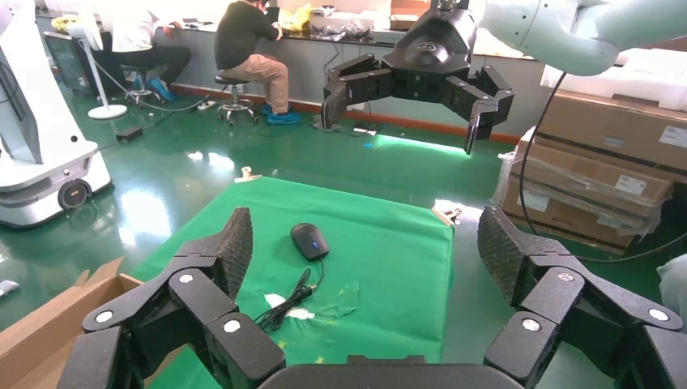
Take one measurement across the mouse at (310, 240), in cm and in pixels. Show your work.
True size ≈ 5.7 cm
Opposite edges: (297, 248), (321, 234)
Size in pixels = √((321 − 297)² + (248 − 234)²) = 28 px
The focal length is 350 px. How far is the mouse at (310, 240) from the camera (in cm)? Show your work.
Depth = focal length × true size / size in pixels = 350 × 5.7 / 28 = 71.2 cm
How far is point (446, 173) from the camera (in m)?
2.52
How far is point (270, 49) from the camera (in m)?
3.35
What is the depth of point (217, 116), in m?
3.32
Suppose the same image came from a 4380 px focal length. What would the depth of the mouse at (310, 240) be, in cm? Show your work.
Depth = focal length × true size / size in pixels = 4380 × 5.7 / 28 = 891.6 cm
